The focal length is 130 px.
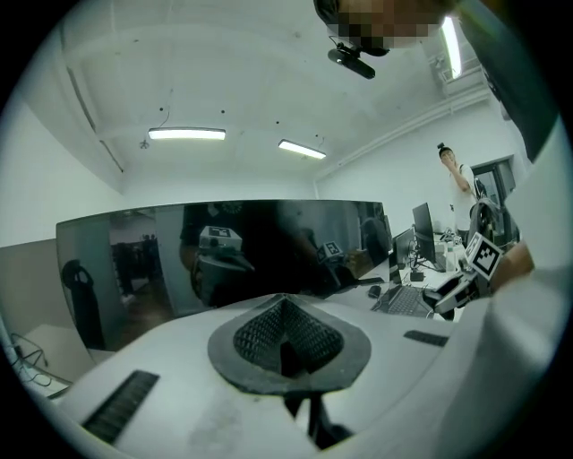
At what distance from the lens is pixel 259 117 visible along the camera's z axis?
2145 millimetres

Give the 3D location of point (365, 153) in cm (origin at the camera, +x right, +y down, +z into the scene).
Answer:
(211.4, -198.8, 299.8)

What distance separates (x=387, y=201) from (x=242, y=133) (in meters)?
3.629

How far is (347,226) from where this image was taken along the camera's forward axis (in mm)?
235

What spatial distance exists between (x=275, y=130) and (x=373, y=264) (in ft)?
10.481

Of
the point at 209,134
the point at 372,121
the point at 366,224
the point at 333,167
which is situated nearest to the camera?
the point at 366,224

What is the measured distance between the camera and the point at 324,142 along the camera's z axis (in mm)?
3139

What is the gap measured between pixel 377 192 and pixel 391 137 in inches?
54.03

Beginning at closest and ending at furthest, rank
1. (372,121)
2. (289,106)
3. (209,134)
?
(209,134) → (289,106) → (372,121)

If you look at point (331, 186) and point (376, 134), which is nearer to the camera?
point (376, 134)

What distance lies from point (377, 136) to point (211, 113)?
364.7cm

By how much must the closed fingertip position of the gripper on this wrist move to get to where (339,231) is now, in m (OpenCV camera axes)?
(0.085, -0.048, 0.114)

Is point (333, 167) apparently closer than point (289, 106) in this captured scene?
No

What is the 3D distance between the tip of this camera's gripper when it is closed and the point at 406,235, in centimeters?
145.7

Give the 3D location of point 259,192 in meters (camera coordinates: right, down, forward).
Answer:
(-0.705, -0.972, 3.480)

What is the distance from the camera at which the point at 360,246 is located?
252 mm

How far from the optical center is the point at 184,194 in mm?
2605

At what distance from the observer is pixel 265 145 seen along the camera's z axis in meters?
2.899

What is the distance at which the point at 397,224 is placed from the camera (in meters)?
2.663

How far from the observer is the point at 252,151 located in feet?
9.756

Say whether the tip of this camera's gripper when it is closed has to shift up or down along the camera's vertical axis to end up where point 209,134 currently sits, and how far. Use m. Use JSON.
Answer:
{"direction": "up", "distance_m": 1.489}

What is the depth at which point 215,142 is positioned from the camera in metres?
2.451

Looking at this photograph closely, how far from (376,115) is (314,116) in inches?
57.06

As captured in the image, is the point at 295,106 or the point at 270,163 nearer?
the point at 295,106

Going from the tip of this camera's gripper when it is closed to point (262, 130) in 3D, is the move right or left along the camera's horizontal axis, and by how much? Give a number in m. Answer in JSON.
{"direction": "left", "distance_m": 0.492}

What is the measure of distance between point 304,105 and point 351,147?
6.393 feet

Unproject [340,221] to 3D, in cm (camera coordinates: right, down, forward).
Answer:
(9.6, -1.2, 22.6)
